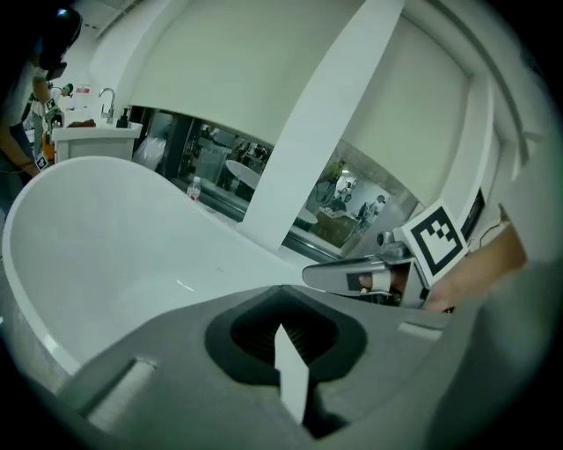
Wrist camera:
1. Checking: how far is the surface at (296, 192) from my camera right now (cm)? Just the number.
53.6
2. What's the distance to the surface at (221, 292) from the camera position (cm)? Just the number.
62.4
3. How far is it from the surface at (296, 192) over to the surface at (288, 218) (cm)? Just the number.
12.1
